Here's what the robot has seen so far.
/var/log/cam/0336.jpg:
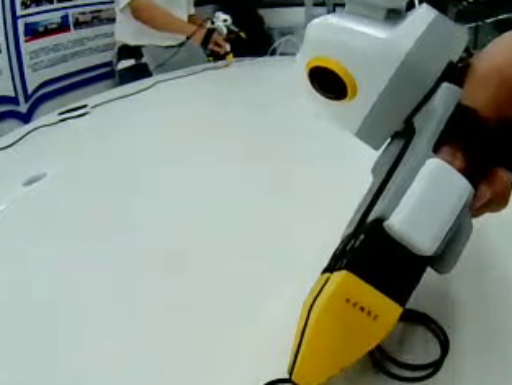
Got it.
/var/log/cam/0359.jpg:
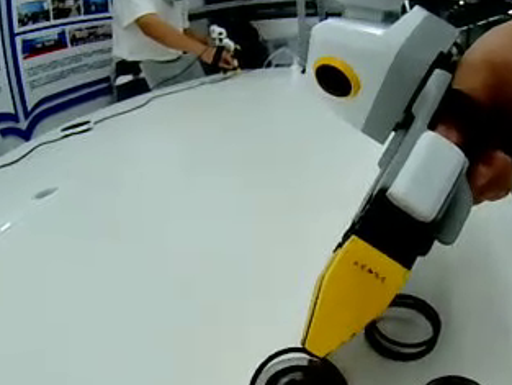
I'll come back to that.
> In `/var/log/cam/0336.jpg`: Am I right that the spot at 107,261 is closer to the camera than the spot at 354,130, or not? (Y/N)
N
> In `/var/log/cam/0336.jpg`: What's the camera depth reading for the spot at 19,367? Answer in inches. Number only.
6
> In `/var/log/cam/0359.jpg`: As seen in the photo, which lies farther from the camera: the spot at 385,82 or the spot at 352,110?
spot at 352,110
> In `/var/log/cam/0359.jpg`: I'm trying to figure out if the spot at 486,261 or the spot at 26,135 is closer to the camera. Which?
spot at 486,261
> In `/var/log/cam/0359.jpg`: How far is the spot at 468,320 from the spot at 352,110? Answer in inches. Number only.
6
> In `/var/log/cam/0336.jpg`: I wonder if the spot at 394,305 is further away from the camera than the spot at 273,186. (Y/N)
N
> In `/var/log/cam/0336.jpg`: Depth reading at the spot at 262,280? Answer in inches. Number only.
8
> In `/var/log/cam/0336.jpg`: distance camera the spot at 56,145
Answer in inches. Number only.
23
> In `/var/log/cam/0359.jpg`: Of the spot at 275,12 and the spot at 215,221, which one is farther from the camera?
spot at 275,12
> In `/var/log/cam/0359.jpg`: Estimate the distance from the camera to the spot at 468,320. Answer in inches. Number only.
7
